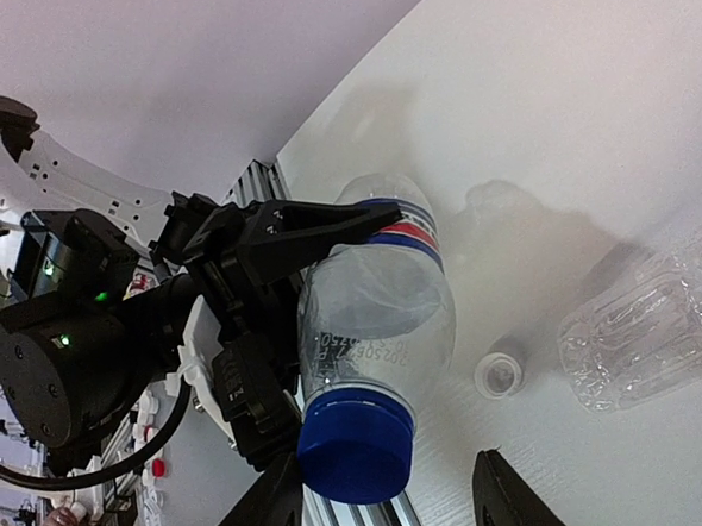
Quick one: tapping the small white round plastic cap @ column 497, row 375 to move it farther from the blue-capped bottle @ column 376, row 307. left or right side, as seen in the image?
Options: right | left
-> left
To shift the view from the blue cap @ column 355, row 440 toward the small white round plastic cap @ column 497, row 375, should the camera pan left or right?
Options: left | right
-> right
